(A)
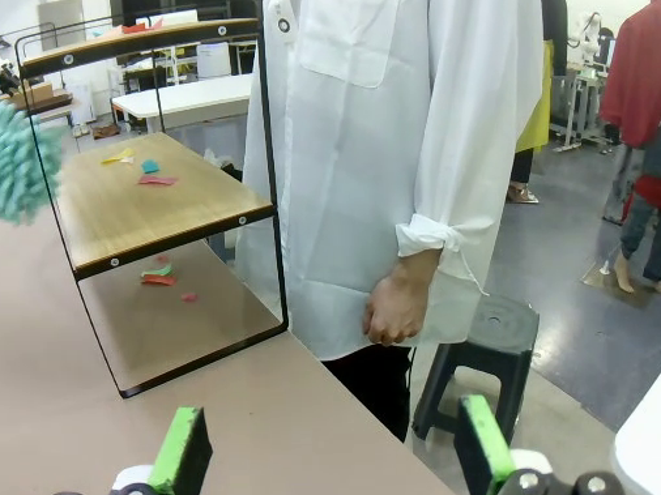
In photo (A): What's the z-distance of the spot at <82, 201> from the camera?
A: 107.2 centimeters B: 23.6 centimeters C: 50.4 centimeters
C
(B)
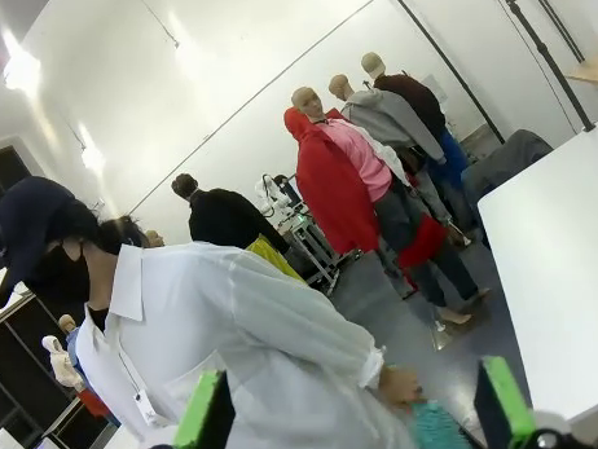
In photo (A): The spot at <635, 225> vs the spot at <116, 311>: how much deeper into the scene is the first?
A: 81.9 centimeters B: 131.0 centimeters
B
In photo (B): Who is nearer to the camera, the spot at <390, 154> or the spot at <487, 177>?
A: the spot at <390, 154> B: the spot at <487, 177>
B
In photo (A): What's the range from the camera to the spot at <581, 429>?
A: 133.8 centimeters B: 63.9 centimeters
A
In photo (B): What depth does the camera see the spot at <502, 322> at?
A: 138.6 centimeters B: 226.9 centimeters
B
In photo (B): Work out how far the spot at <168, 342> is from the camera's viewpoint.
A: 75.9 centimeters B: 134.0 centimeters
A
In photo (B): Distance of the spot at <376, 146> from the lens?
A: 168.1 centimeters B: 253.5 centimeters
B
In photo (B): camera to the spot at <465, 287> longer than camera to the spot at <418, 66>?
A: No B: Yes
A
